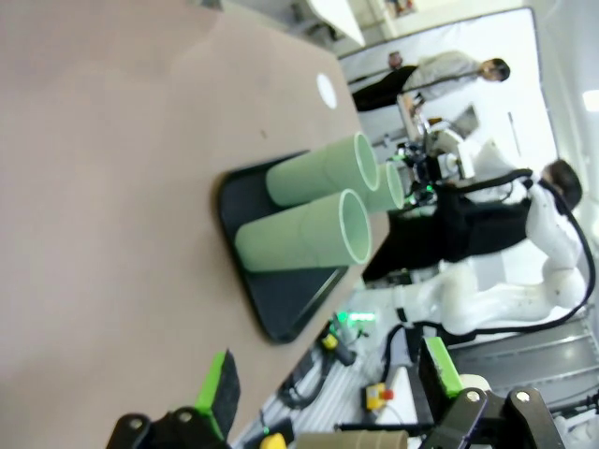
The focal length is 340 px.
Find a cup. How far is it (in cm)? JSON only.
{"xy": [323, 233], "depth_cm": 36.7}
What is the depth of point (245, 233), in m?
0.44
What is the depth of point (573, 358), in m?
2.91
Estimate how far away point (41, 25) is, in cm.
22.8
